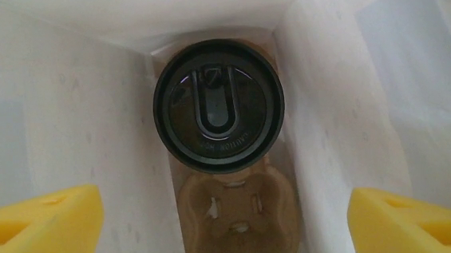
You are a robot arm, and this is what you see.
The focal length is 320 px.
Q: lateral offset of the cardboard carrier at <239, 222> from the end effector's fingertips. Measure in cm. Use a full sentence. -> The left/right gap between the gripper fingers and the cardboard carrier at <239, 222> measures 1.5 cm to the right.
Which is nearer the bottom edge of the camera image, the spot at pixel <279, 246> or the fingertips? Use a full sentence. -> The spot at pixel <279, 246> is nearer the bottom of the camera image than the fingertips.
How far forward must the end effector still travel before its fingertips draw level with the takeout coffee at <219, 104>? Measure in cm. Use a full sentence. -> The axial distance from the jaws to the takeout coffee at <219, 104> is 10.2 cm.
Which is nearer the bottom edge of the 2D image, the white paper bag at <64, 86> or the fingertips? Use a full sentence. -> The fingertips are nearer the bottom of the 2D image than the white paper bag at <64, 86>.
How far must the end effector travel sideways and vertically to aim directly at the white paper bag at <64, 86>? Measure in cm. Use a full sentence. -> For the TCP to aim directly at the white paper bag at <64, 86>, the required in-plane correction is 6.9 cm to the left and 1.1 cm up.
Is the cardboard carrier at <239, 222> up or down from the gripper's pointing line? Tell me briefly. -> It's down.
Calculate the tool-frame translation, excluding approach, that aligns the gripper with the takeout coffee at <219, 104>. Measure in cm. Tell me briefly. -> Shift 0.4 cm to the left and 2.7 cm down.
